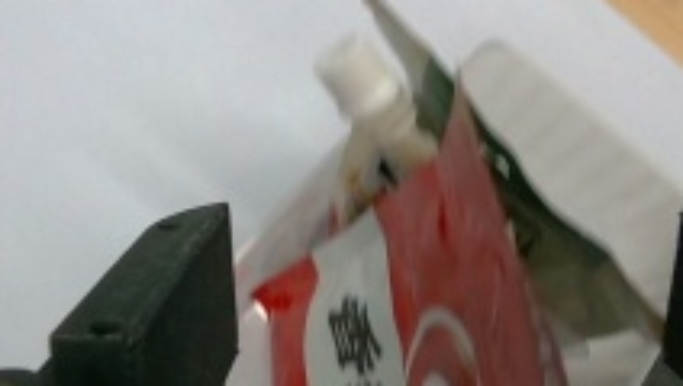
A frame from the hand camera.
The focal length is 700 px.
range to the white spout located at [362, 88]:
18.4 cm
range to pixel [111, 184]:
32.7 cm
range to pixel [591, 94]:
39.0 cm
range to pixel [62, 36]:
34.6 cm
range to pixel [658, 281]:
28.9 cm
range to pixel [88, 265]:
31.4 cm
